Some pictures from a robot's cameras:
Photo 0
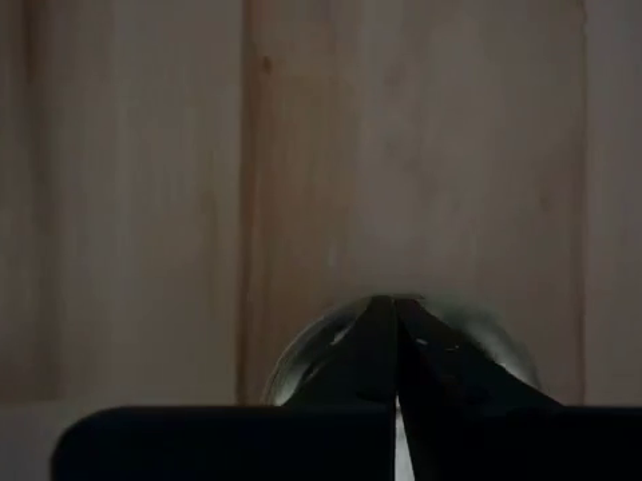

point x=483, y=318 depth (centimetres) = 16.5
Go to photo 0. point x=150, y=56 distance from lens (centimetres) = 16.7
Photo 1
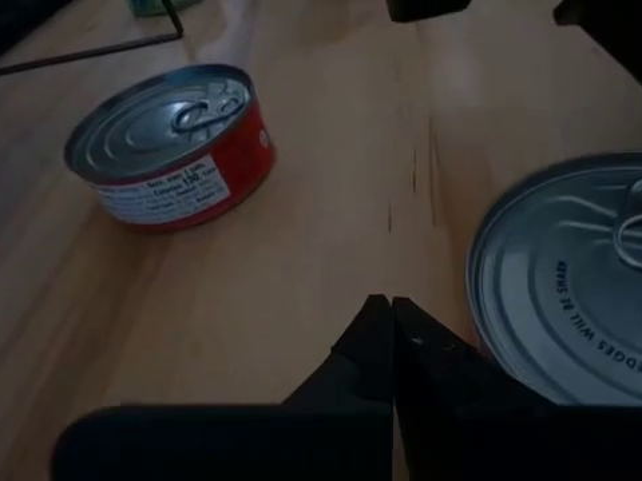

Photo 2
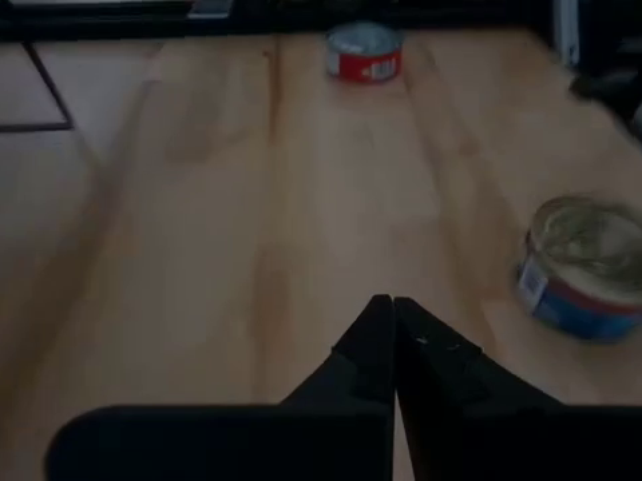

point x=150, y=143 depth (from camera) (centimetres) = 39.7
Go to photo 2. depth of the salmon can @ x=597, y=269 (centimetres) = 22.6
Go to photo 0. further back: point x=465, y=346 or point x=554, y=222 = point x=554, y=222
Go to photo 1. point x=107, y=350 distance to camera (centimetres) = 15.3
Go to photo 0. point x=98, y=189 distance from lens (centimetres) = 16.6
